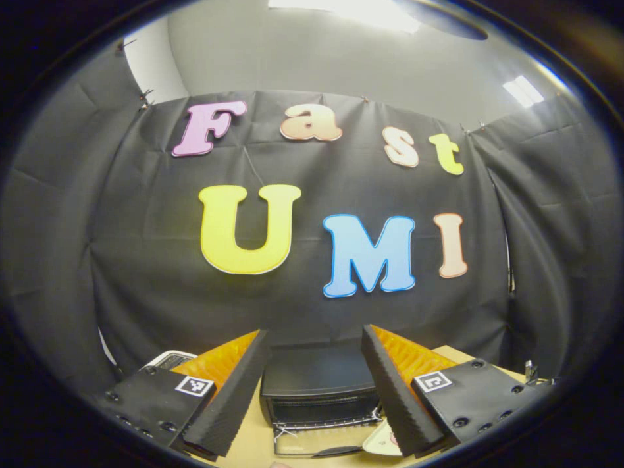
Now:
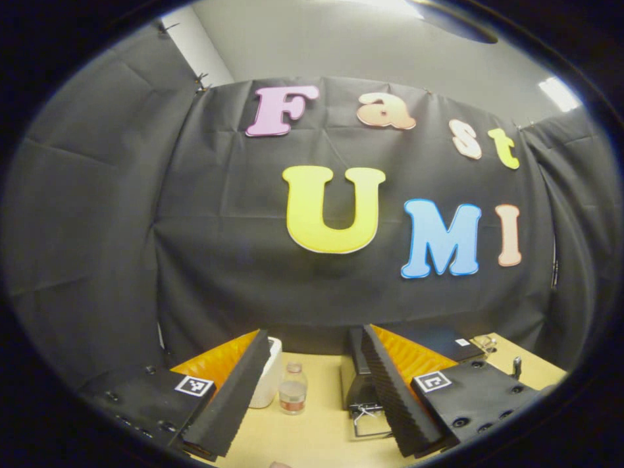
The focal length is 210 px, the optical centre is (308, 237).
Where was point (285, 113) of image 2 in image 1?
[210, 131]
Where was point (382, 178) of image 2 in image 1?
[298, 194]
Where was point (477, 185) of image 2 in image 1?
[411, 194]
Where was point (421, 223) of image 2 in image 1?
[343, 240]
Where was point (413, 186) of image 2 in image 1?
[336, 201]
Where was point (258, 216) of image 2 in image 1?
[176, 238]
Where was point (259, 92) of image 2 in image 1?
[190, 110]
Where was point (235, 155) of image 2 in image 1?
[160, 175]
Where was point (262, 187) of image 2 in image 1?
[182, 207]
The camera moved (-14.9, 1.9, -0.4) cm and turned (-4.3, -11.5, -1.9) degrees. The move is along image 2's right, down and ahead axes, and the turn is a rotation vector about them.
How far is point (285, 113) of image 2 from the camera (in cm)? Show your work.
Match in image 1: (210, 131)
Lens distortion: too large to triangulate
Depth by eye ~ 74.4 cm
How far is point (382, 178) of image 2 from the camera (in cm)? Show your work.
Match in image 1: (298, 194)
Lens distortion: too large to triangulate
Depth by eye ~ 69.1 cm
